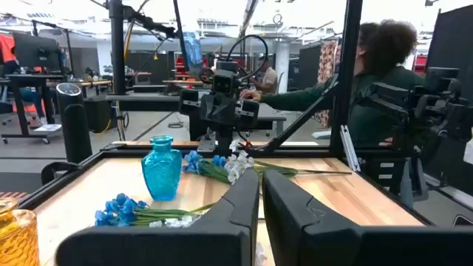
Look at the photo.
> After rotating the frame by 180°, which direction from the teal vase at (161, 163), left or right, would you look to find the yellow vase at (18, 230)?
Right.
> To pan the camera from the teal vase at (161, 163) toward the yellow vase at (18, 230), which way should it not turn, left or right?
Right.
